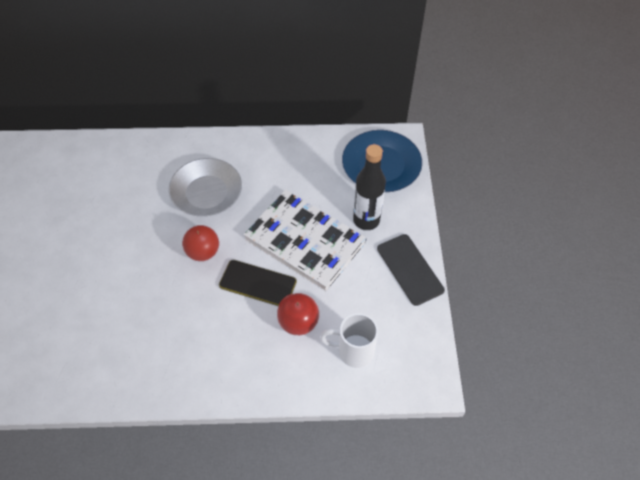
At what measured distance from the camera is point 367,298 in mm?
1416

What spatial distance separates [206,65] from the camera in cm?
178.6

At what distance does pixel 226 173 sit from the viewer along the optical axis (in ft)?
5.153

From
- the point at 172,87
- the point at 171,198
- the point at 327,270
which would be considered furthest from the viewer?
the point at 172,87

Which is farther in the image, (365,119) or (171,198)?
(365,119)

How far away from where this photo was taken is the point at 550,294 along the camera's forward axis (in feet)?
7.732

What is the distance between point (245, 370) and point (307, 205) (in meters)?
0.389

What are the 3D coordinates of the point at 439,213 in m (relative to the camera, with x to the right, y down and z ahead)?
(0.434, -0.096, 2.533)

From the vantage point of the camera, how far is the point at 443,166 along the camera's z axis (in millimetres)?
2651

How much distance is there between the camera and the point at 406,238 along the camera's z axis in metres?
1.486

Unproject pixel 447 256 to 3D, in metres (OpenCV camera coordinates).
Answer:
(0.445, 0.058, 2.435)

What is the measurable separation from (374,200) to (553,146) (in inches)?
60.88

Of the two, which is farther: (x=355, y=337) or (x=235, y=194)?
(x=235, y=194)

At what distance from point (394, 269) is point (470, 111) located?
1544mm

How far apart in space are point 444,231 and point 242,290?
4.069 ft

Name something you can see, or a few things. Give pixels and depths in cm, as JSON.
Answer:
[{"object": "book", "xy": [305, 239], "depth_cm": 146.6}]

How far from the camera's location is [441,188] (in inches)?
102.14

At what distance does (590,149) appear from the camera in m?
2.702
